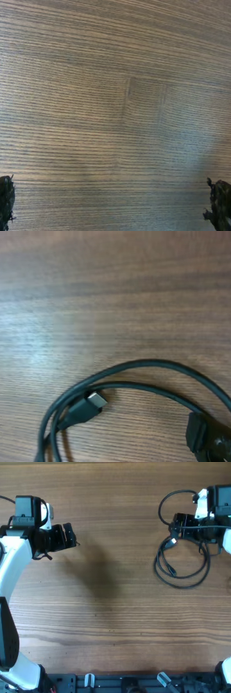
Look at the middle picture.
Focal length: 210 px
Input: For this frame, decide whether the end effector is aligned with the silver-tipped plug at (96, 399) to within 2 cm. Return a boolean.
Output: False
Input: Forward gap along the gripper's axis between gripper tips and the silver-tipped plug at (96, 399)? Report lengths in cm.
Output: Approx. 6.3 cm
